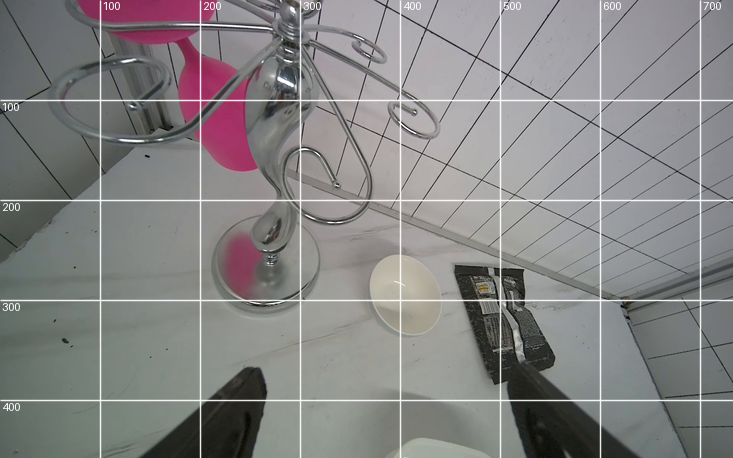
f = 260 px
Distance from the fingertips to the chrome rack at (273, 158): 19.9cm.
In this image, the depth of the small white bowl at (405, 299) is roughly 43.6cm.
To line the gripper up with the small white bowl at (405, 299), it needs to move 4.4cm right.
